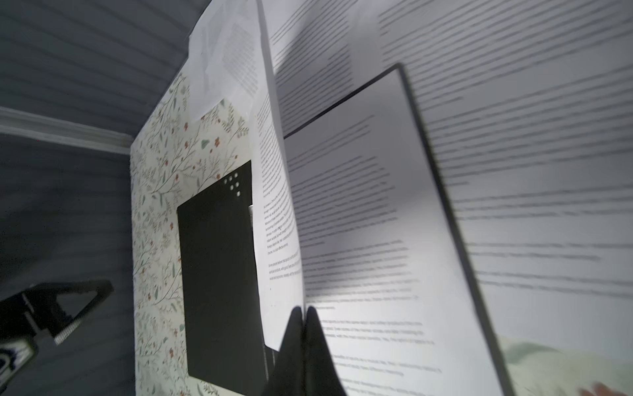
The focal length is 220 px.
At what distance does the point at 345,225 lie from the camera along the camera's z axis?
0.23 meters

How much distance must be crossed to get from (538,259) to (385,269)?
0.334ft

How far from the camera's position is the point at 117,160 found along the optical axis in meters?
0.75

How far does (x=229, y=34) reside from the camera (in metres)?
0.40

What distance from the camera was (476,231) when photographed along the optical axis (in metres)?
0.17

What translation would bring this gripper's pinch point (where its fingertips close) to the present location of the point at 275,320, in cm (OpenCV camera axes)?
(-3.0, 6.8, 12.6)

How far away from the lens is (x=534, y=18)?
6.00 inches

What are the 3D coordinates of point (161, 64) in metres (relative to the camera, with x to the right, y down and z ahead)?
(-0.361, -0.303, 0.556)

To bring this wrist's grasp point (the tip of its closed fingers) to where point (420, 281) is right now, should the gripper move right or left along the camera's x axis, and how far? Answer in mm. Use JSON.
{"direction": "right", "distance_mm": 97}

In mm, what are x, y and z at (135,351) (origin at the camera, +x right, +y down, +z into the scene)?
(-459, 401, 599)

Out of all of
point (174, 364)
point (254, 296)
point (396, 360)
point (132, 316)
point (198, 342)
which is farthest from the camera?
point (132, 316)

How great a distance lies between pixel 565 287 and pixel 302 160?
0.771 ft

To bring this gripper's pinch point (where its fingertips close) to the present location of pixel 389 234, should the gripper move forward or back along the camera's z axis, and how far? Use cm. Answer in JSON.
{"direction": "forward", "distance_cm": 11.0}

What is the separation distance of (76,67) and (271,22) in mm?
514

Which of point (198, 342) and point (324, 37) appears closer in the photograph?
point (324, 37)

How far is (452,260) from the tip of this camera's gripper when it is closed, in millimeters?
140

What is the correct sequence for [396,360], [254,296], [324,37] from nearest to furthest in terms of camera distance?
[396,360]
[324,37]
[254,296]

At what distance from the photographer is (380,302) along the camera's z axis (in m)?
0.21

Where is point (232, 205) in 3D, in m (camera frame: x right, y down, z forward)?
(-0.120, 0.017, 0.361)

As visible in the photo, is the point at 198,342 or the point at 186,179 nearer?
the point at 198,342

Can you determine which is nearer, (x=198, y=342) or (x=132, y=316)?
(x=198, y=342)

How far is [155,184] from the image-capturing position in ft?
1.92

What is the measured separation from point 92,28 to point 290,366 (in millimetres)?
680

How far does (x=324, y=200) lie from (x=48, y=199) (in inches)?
31.67

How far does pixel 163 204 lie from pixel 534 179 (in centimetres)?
63.5

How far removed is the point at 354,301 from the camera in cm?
22.2

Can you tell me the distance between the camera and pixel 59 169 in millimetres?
636
